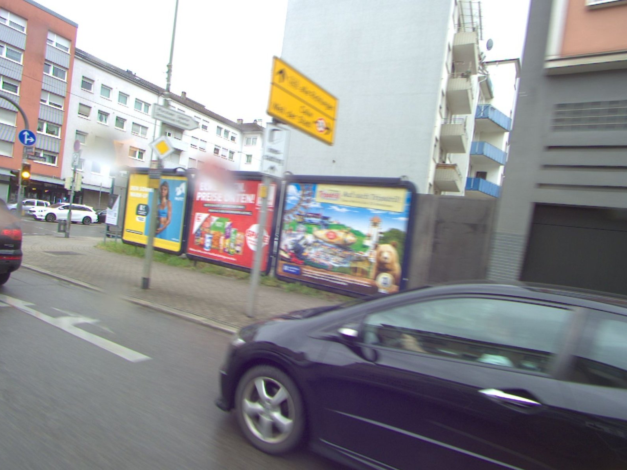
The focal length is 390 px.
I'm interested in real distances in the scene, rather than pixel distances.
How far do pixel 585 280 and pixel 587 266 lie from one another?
0.26 metres

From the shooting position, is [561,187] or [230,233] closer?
[561,187]

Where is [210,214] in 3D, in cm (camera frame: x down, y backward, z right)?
(-65, -1248, -335)

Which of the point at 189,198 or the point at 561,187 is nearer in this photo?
the point at 561,187

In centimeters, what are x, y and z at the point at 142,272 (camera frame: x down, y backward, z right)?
(104, -1100, -496)

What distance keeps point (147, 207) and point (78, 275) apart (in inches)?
206

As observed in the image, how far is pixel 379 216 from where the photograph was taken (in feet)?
30.6

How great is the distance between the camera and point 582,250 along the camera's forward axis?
746 centimetres

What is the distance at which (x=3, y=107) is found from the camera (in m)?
34.7

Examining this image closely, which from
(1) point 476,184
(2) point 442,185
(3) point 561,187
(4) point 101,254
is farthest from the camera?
(1) point 476,184

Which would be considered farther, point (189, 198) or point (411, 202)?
point (189, 198)

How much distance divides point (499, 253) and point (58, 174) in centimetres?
4373

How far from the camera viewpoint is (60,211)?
2764 cm

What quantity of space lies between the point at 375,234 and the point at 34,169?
40562mm

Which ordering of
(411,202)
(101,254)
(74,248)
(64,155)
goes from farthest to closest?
(64,155) → (74,248) → (101,254) → (411,202)

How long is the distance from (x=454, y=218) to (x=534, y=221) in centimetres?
150

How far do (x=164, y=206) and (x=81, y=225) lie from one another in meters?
18.6

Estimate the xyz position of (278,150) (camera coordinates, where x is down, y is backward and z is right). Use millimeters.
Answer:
(-1479, -7028, -652)

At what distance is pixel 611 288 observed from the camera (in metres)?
7.18

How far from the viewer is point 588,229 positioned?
7.44 metres

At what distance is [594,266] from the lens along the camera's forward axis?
734cm

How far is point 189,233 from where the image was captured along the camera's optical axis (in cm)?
1293

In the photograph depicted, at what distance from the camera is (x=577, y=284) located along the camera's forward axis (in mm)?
7468
